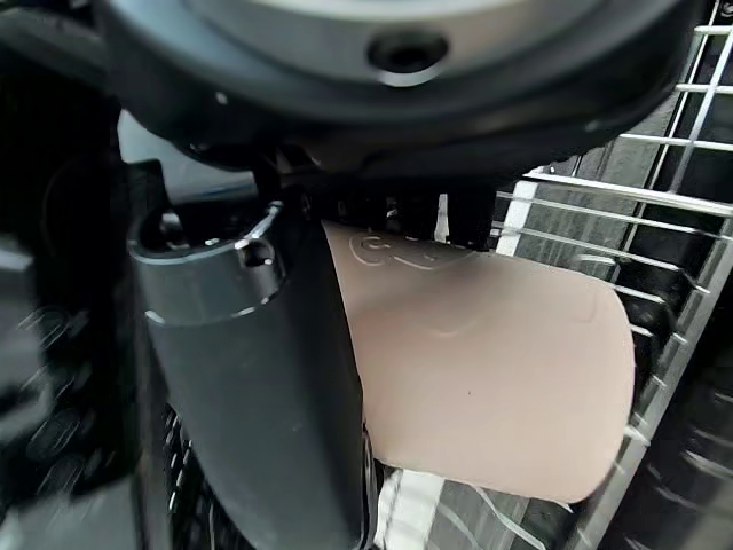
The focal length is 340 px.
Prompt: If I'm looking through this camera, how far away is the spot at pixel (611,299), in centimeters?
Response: 9.3 cm.

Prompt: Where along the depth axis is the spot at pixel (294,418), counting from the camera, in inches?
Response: 2.5 in.

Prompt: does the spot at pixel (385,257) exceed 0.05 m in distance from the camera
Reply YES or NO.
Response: YES.

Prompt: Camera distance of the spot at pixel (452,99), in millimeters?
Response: 45 mm.

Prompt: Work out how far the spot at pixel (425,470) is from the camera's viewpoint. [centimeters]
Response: 9.2 cm.

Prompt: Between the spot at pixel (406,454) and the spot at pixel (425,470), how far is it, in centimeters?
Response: 0.7 cm.

